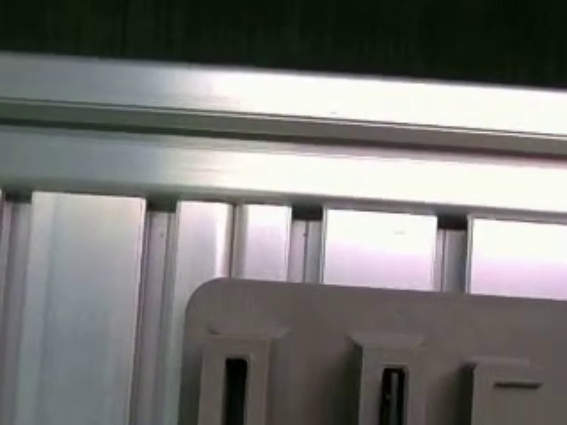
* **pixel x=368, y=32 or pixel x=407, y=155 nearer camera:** pixel x=407, y=155
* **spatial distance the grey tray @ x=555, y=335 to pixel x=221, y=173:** 9.8 cm
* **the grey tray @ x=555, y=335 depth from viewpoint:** 17.8 cm
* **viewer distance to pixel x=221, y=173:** 19.4 cm
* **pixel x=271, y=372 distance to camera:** 16.9 cm
